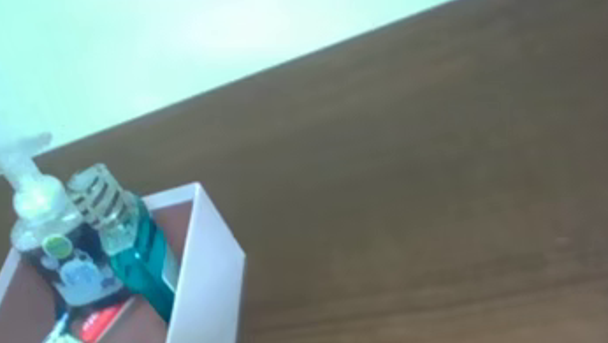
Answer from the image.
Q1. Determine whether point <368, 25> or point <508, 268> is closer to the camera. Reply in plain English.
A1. For point <368, 25> versus point <508, 268>, closer to the camera is point <508, 268>.

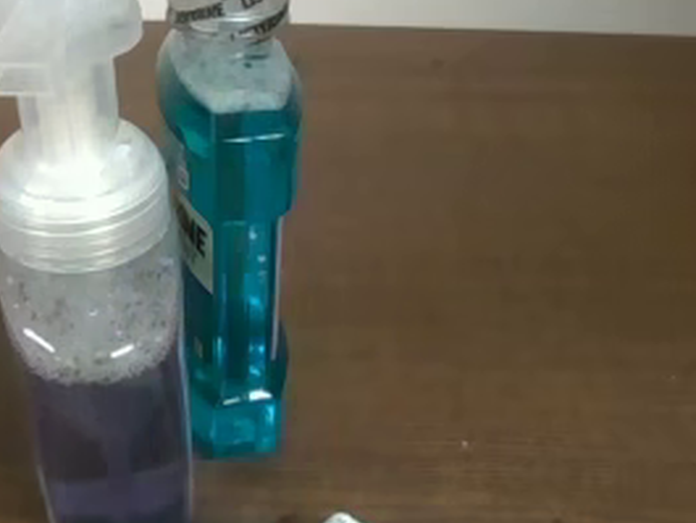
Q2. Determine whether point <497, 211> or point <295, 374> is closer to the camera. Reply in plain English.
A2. For point <497, 211> versus point <295, 374>, closer to the camera is point <295, 374>.

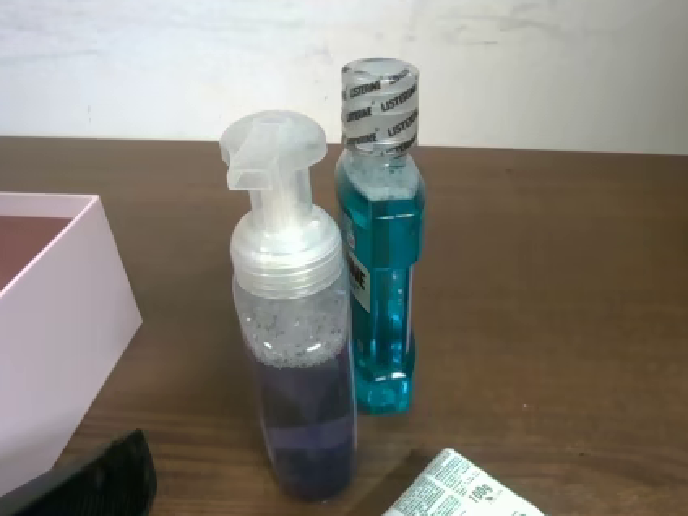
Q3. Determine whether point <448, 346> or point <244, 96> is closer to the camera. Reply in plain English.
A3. For point <448, 346> versus point <244, 96>, closer to the camera is point <448, 346>.

